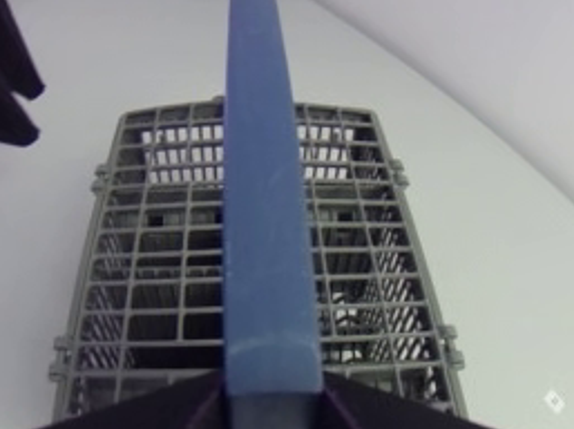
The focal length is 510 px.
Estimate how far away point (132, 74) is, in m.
0.516
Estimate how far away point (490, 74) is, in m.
0.582
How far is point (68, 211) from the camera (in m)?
0.374
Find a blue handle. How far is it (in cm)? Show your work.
Pixel: (264, 206)
Opposite edges: (225, 265), (312, 264)
Apparent size = √((312 − 225)² + (265 − 264)²) = 87 px
Actual size ≈ 1.7 cm
Depth = focal length × actual size / apparent size = 510 × 1.7 / 87 = 10.0 cm
